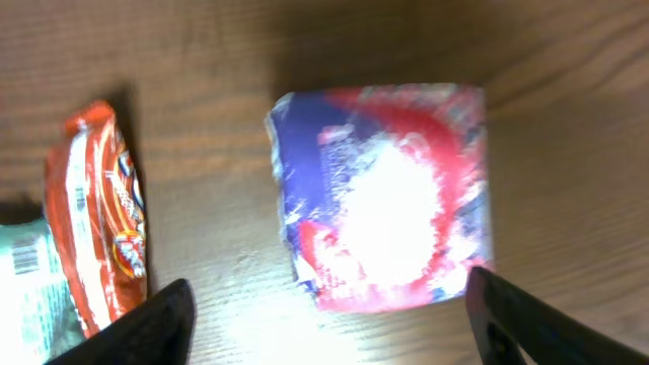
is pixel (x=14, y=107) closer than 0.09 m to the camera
No
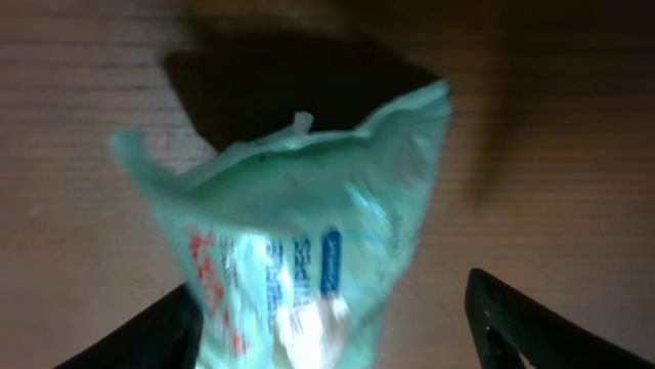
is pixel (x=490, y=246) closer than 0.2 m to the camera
Yes
